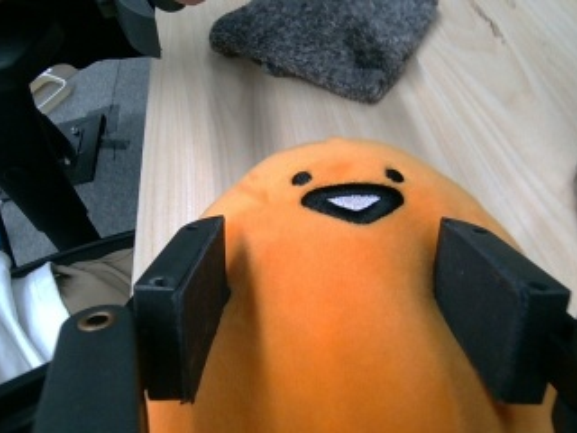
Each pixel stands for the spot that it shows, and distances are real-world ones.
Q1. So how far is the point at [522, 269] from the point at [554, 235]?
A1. approximately 14.6 centimetres

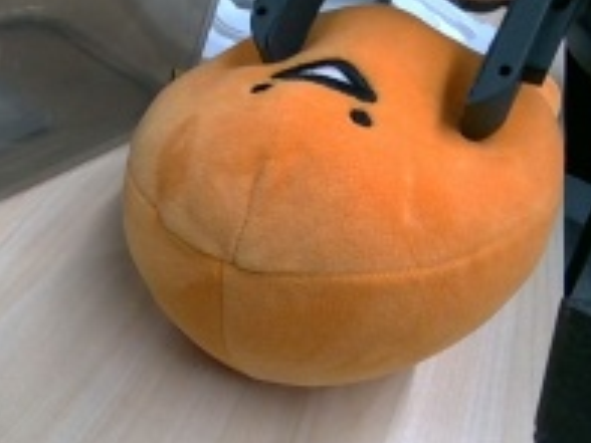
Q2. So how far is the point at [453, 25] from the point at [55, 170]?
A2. approximately 30.6 centimetres

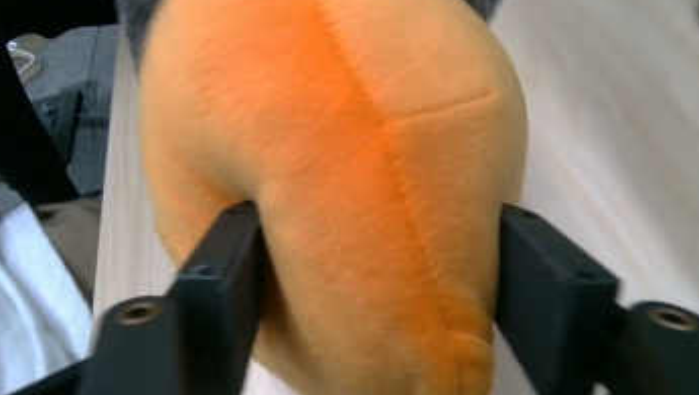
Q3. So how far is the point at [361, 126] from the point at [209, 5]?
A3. approximately 5.0 centimetres

